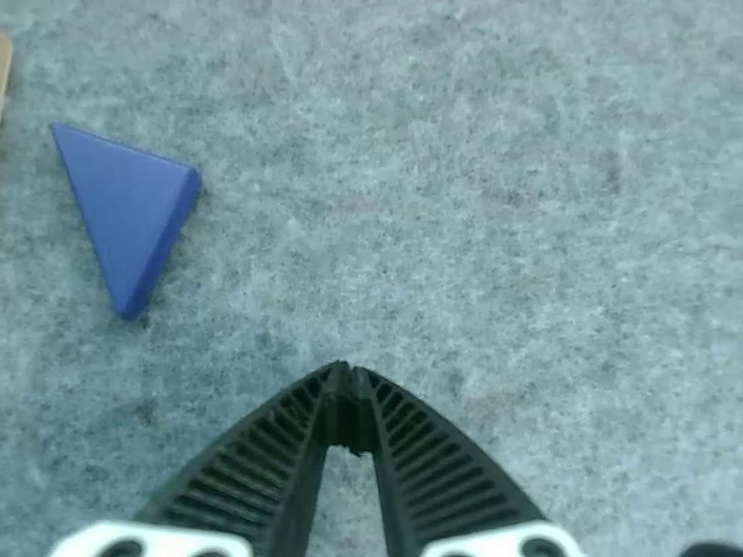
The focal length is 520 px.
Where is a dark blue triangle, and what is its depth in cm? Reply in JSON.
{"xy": [125, 209], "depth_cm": 14.8}
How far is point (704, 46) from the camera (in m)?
0.16
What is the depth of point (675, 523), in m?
0.13
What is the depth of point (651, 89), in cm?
16.1
